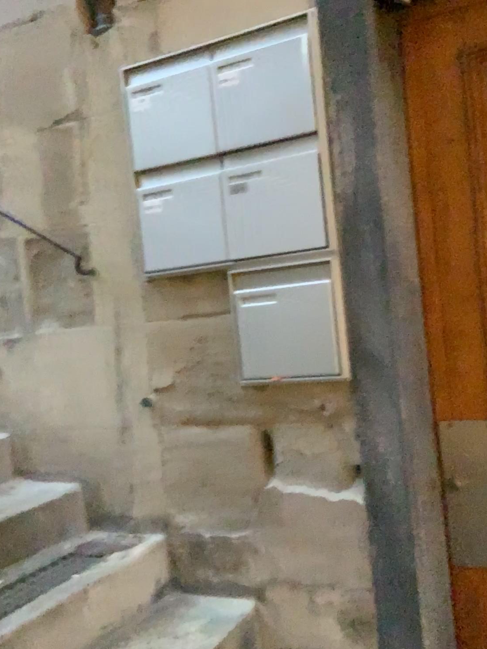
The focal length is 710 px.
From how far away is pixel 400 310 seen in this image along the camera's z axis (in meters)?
1.82

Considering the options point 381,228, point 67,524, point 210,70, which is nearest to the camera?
point 381,228

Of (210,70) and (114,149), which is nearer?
(210,70)

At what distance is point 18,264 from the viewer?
8.15 feet

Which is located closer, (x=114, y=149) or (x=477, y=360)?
(x=477, y=360)

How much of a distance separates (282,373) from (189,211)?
552 millimetres

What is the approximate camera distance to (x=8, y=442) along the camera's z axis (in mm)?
2467

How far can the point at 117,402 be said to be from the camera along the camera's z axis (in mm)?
2248

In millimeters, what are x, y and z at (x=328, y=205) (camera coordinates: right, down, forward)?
(224, -313, 1847)

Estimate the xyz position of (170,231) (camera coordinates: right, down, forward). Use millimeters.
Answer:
(-217, -276, 2110)

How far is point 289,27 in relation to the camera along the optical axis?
74.6 inches

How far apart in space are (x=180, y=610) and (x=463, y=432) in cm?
93

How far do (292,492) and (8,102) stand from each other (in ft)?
5.34

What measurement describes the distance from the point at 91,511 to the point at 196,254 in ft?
3.00

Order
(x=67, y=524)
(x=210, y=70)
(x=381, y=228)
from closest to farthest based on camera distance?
(x=381, y=228)
(x=210, y=70)
(x=67, y=524)

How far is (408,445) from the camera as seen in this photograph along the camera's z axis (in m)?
1.83

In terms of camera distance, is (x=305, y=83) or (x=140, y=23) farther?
(x=140, y=23)

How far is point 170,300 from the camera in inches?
84.9

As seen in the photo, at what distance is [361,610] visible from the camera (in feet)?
6.12

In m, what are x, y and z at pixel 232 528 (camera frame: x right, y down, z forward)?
(-0.03, 0.60, 2.08)

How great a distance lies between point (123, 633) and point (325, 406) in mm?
803

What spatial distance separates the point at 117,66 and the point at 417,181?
1.01 meters

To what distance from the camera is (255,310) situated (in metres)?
1.96
